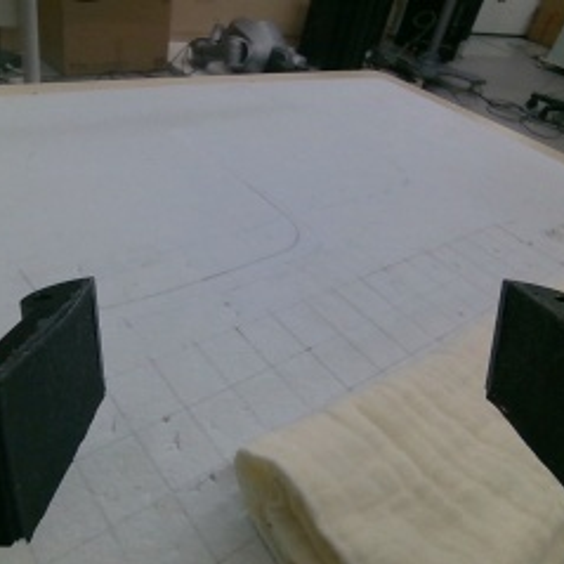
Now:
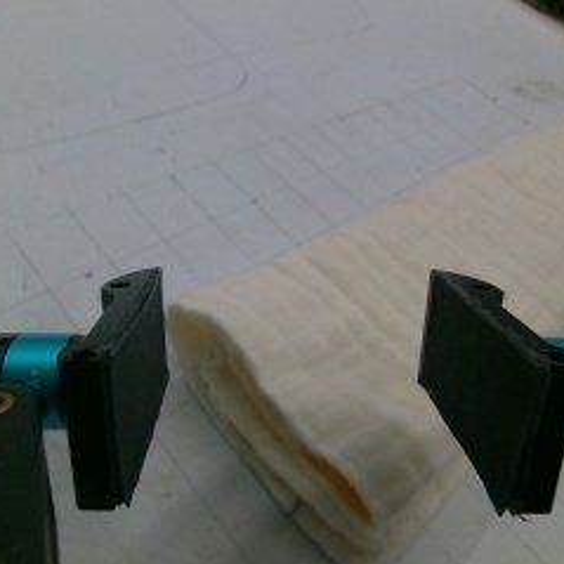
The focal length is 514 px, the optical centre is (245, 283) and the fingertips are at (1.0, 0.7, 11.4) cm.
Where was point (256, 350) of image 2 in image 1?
[314, 494]
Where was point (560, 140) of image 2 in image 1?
out of view
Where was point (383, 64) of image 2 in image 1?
[421, 216]
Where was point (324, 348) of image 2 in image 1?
[375, 492]
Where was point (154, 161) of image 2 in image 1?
[221, 314]
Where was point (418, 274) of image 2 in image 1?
[463, 421]
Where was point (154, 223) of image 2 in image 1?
[222, 370]
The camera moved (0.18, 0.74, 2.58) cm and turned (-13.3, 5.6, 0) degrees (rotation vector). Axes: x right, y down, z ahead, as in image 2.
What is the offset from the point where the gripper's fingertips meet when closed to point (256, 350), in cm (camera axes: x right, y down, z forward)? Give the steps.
In image 1: (314, 494)
Lens distortion: small, but the shift is too small to rely on once the turn is undone
Depth by eye ≈ 11.9 cm
Right of the camera = (x - centre x) × depth / focal length = (256 - 245) × 11.9 / 514 = 0.3 cm
Down from the camera = (y - centre y) × depth / focal length = (350 - 283) × 11.9 / 514 = 1.6 cm
From the fingertips = (right, down, depth) - fingertips = (0.3, 1.6, 11.9) - (1.0, 0.7, 11.4) = (-0.7, 0.9, 0.5) cm
Would the fingertips close on that exact spot? yes
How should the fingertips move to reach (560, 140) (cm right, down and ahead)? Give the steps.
In image 1: out of view, so can't triangulate
Depth by eye ≈ 23.5 cm
Right of the camera = (x - centre x) × depth / focal length = (560 - 245) × 23.5 / 514 = 14.4 cm
Down from the camera = (y - centre y) × depth / focal length = (140 - 283) × 23.5 / 514 = -6.5 cm
From the fingertips = (right, down, depth) - fingertips = (14.4, -6.5, 23.5) - (1.0, 0.7, 11.4) = (13.4, -7.2, 12.1) cm
Would the fingertips close on that exact spot? no
